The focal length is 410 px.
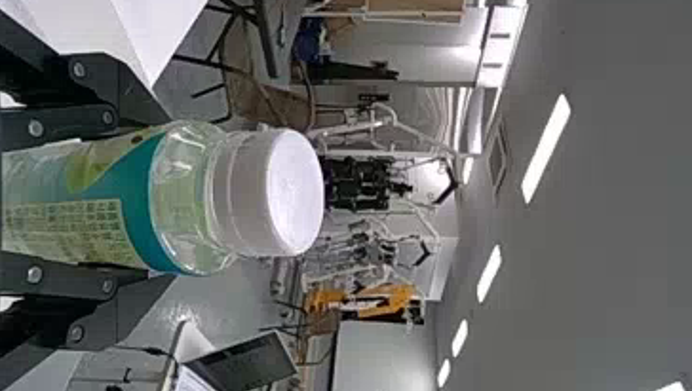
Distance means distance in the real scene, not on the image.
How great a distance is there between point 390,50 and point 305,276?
322.1 centimetres

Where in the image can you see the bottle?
(99,202)

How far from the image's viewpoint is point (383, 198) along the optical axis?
3270 mm

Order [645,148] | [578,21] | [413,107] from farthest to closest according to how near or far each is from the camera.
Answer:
1. [413,107]
2. [578,21]
3. [645,148]

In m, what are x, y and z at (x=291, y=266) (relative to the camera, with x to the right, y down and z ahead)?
(-0.654, 0.859, 4.957)

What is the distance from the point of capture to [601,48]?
10.014 ft

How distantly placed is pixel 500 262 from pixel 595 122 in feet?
7.464

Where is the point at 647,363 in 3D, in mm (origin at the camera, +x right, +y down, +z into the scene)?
(1731, 969, 2342)

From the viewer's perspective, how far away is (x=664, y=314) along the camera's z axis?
2238mm

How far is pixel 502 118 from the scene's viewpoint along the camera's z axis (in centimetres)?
515.3

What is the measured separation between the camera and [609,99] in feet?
9.588

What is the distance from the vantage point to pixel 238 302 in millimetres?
3393

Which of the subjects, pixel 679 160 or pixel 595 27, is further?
pixel 595 27

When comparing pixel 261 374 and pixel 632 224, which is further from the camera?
pixel 632 224

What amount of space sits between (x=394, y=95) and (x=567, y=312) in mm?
2964

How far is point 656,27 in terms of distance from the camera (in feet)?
8.118

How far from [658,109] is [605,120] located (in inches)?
21.55

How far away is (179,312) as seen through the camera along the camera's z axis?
246.9 cm
